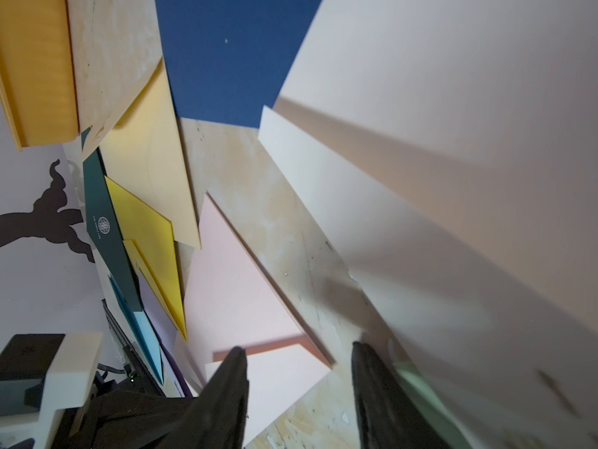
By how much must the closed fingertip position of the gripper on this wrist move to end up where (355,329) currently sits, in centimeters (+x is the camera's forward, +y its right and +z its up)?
(0.1, 2.1, 1.0)

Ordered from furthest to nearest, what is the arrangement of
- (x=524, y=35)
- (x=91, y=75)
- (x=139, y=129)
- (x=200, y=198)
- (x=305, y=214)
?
(x=91, y=75) > (x=139, y=129) > (x=200, y=198) > (x=305, y=214) > (x=524, y=35)

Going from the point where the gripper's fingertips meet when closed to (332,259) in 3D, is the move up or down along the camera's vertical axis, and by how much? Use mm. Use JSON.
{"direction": "up", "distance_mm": 35}

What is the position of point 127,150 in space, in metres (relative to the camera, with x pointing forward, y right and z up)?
(0.230, -0.158, 0.064)

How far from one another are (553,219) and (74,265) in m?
0.814

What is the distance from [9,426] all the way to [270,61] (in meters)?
0.228

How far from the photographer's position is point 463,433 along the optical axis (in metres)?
0.077

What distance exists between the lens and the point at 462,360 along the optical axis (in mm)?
72

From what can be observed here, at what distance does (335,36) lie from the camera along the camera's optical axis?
0.070 metres

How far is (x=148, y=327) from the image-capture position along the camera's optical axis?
13.51 inches

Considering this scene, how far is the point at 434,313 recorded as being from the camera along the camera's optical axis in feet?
0.244

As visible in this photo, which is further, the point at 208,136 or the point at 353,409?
the point at 208,136

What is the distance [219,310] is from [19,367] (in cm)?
10.7

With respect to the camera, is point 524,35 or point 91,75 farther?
point 91,75

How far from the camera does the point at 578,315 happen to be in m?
0.053

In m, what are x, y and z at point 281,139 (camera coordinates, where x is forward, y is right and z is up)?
(0.097, -0.007, 0.031)

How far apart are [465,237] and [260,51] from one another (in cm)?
9.1

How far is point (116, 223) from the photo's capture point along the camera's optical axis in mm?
310

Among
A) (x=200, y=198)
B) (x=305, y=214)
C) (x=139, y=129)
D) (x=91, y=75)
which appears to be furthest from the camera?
(x=91, y=75)

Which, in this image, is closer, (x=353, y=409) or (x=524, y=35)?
(x=524, y=35)

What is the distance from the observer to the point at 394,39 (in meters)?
0.061

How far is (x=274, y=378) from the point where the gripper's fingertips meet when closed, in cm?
6.5

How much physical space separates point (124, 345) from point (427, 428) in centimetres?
64.9

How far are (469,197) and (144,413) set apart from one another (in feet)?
0.863

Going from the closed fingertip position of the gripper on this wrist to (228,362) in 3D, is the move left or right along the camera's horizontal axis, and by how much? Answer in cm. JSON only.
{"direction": "left", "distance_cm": 2.4}

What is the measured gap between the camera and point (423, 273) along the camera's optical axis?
7.4cm

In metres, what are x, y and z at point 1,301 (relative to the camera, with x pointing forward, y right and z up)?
(0.529, -0.616, -0.148)
